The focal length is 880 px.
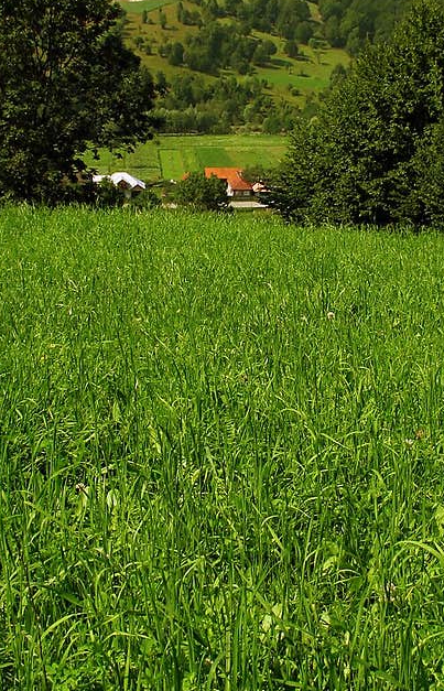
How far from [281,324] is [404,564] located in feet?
10.7

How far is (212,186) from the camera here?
60582 mm

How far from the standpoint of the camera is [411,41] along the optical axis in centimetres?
2611

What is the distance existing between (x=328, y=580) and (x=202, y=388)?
176 centimetres

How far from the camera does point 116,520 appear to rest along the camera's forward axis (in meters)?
3.02

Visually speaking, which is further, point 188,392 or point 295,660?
point 188,392

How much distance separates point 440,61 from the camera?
24.7 meters

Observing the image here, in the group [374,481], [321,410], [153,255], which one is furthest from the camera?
[153,255]

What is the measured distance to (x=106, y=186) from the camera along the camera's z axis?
113ft

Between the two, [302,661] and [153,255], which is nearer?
[302,661]

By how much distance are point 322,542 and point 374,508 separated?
0.36 meters

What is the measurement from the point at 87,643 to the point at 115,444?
5.09 ft

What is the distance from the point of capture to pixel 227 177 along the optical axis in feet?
256

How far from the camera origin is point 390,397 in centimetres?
429

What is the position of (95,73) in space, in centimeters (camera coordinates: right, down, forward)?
(-479, -1031, 3296)

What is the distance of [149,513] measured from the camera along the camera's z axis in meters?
3.04

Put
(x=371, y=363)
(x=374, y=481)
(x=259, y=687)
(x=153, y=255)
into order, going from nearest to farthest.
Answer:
1. (x=259, y=687)
2. (x=374, y=481)
3. (x=371, y=363)
4. (x=153, y=255)

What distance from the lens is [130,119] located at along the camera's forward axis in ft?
109

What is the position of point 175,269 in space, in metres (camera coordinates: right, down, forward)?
(-0.42, -0.71, 8.19)

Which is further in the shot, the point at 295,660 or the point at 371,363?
the point at 371,363

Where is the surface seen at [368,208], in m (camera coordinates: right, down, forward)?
(4.41, -4.12, 26.04)

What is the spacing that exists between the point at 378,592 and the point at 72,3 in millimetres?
33703

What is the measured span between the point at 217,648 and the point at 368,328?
3689mm
